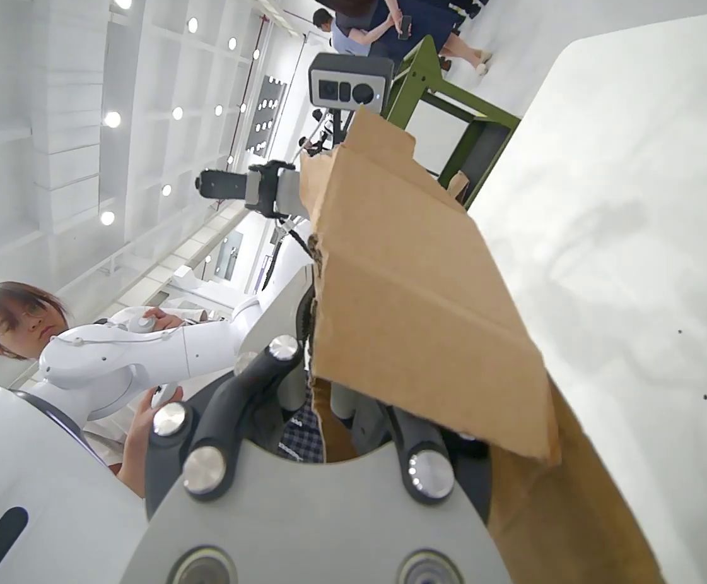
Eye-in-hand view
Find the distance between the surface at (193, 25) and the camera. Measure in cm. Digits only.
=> 369.9
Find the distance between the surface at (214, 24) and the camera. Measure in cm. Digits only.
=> 407.0
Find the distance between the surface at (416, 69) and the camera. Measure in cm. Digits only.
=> 62.2
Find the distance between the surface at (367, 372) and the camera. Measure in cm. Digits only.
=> 6.9
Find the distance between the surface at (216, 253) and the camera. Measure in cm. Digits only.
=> 580.5
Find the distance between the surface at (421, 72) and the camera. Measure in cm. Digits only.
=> 62.4
